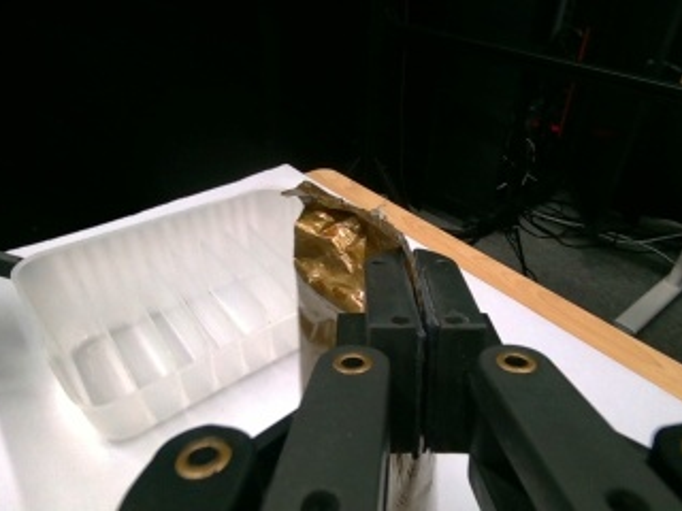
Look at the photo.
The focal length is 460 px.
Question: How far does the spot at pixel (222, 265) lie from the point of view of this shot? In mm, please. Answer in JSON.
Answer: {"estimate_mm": 469}

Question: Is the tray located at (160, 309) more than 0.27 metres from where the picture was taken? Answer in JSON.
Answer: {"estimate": true}

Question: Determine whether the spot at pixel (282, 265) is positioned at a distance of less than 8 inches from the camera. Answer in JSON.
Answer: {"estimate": false}

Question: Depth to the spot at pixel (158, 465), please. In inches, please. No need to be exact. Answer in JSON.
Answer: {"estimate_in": 2}

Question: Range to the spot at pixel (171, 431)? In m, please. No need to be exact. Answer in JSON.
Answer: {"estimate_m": 0.35}

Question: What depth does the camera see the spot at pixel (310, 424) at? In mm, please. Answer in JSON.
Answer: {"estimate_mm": 57}

